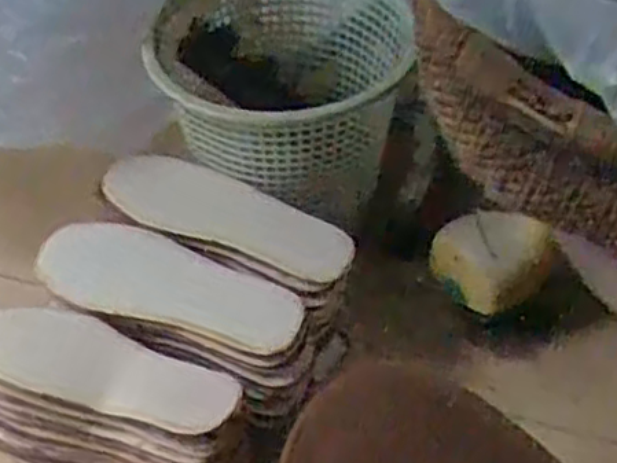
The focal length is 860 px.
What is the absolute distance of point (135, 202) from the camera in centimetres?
79.6

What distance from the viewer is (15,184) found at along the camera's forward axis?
36.79 inches

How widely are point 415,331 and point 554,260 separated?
14.7 centimetres

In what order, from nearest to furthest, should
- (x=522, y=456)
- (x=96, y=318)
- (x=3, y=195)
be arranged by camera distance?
(x=522, y=456) < (x=96, y=318) < (x=3, y=195)

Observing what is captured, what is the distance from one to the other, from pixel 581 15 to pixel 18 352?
496mm

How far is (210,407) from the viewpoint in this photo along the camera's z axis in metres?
0.64

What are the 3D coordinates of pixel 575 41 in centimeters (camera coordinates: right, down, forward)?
(14.3, -10.2, 47.0)

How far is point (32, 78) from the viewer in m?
0.75

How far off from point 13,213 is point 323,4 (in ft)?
1.33

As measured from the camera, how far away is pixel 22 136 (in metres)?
0.75

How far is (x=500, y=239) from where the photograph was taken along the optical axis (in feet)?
2.62

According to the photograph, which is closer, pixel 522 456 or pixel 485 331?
pixel 522 456

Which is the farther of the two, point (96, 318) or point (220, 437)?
point (96, 318)

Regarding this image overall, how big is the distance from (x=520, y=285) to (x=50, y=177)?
1.622ft

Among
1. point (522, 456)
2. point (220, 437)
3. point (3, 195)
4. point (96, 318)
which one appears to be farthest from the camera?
point (3, 195)

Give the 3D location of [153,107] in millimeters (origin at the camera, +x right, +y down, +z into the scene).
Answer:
(-147, -117, 805)

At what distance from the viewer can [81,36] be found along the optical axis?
29.75 inches

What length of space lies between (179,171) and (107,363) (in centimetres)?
20.6

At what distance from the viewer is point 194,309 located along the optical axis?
2.428 feet

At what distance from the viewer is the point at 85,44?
0.76m

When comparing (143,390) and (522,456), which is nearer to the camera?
(522,456)

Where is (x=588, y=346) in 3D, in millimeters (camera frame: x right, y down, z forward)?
(265, 109, 846)

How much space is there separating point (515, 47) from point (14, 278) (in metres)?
0.63
